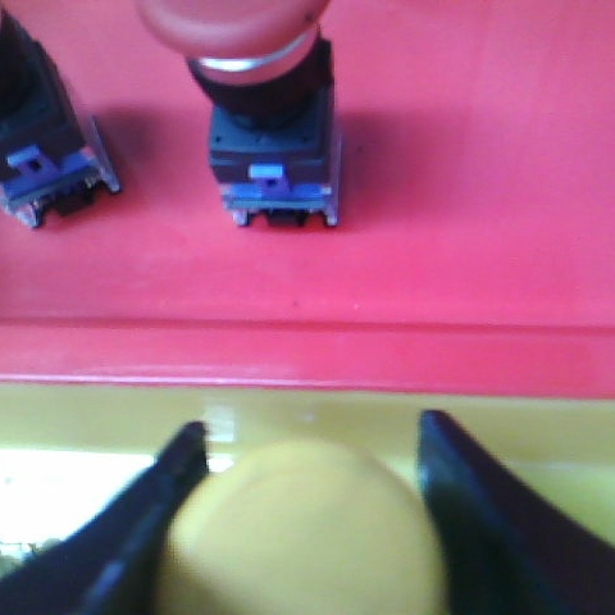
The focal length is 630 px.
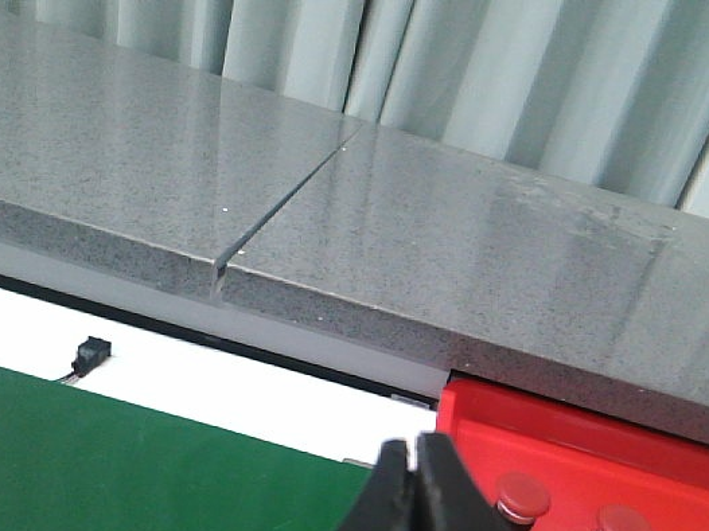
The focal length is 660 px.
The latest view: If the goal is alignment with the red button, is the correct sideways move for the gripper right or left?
Right
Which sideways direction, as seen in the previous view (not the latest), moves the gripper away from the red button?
Right
